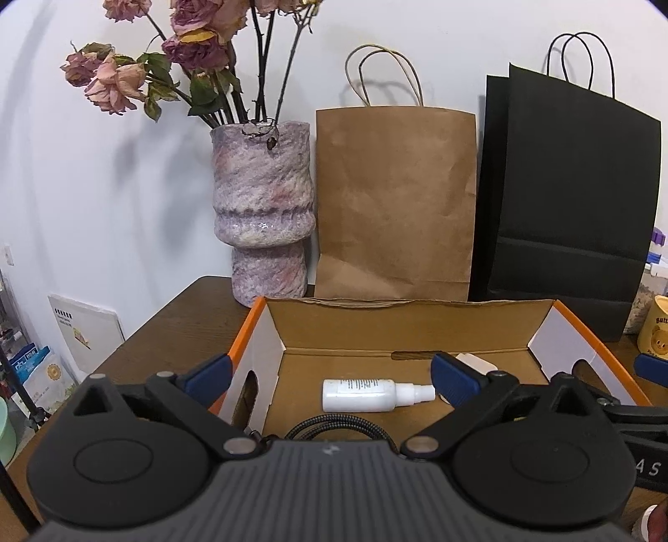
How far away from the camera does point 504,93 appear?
267 millimetres

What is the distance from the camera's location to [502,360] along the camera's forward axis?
0.998 feet

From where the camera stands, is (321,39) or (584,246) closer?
(584,246)

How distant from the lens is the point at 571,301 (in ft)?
1.014

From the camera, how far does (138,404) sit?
3.05 inches

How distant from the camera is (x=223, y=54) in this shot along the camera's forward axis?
22.8cm

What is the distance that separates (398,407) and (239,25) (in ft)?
1.270

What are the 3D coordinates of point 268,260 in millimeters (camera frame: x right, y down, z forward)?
(-80, -22, 383)

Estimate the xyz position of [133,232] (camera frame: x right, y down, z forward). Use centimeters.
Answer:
(-41.2, -9.4, 54.7)

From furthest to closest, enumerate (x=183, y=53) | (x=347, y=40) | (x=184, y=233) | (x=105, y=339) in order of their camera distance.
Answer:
(x=105, y=339) > (x=184, y=233) > (x=347, y=40) > (x=183, y=53)

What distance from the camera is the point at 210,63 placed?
229 mm

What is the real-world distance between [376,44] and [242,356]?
1.364 feet

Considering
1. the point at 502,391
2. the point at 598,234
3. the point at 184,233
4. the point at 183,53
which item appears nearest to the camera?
the point at 502,391

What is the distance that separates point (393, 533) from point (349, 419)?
192 mm

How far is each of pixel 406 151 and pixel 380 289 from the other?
0.177 meters

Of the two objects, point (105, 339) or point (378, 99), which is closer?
point (378, 99)

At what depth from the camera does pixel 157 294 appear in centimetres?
60.0

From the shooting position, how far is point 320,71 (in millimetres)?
367

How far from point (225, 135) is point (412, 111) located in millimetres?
219

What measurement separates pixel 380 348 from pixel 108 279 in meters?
0.677

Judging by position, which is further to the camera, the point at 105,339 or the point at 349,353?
the point at 105,339

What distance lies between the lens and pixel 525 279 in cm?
31.7

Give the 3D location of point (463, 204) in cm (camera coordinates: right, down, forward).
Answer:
(15.8, -9.0, 34.7)
